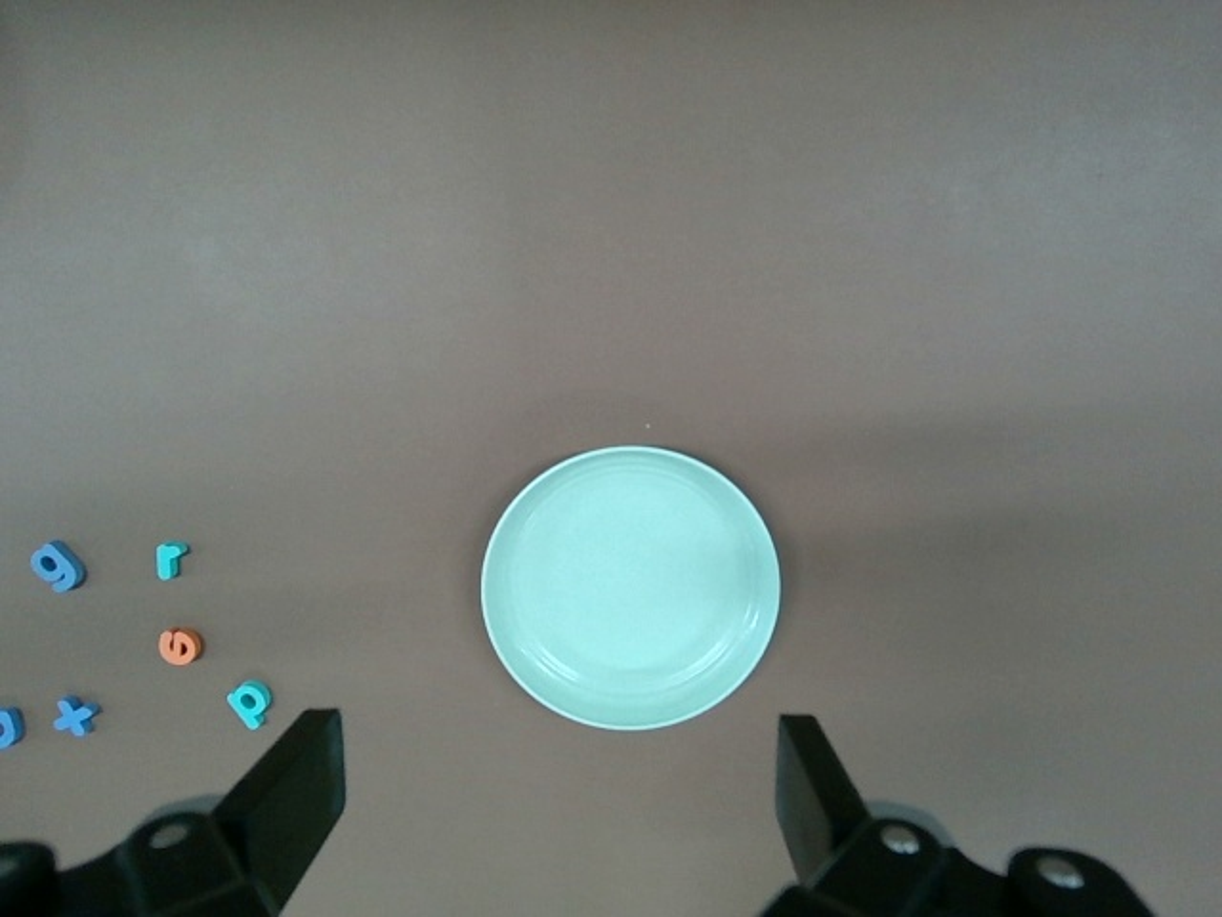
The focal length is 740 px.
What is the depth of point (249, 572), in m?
0.514
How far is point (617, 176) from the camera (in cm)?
46.1
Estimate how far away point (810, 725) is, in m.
0.138
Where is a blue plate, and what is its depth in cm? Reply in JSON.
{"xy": [634, 572], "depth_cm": 50.8}
